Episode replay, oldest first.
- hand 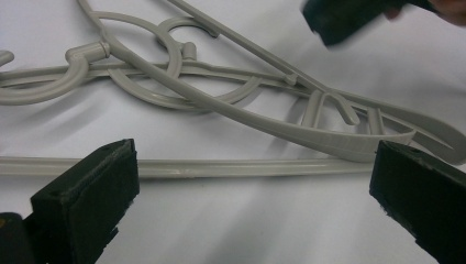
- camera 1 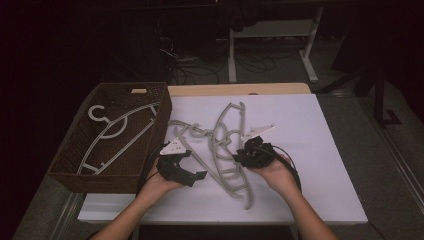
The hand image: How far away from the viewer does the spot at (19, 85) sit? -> 0.171 m.
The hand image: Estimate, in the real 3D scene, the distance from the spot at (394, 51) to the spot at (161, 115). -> 0.288 m.
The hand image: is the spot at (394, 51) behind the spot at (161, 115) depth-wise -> Yes.
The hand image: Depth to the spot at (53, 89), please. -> 0.166 m.
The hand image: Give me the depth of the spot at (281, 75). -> 0.232 m.
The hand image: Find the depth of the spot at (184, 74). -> 0.208 m.
